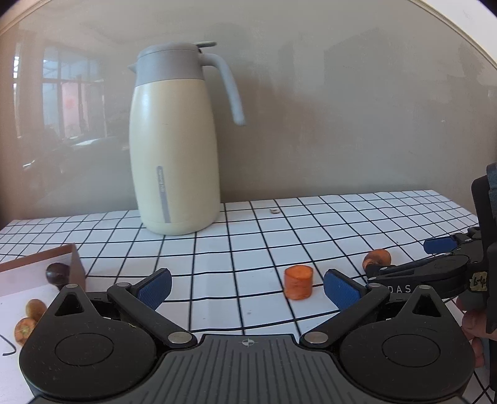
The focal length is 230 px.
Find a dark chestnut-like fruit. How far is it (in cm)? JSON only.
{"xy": [57, 273], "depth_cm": 18.6}
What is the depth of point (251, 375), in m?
0.046
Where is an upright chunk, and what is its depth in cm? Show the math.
Location: (298, 281)
Edges: (297, 300), (299, 264)
Apparent size = √((299 - 297)² + (300 - 264)²) = 36 px
Actual size ≈ 3.6 cm
Depth = focal length × actual size / apparent size = 230 × 3.6 / 36 = 23.0 cm
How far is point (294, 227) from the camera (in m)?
0.349
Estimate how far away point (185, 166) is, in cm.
29.2
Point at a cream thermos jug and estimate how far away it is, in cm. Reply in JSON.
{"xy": [174, 149], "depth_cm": 27.8}
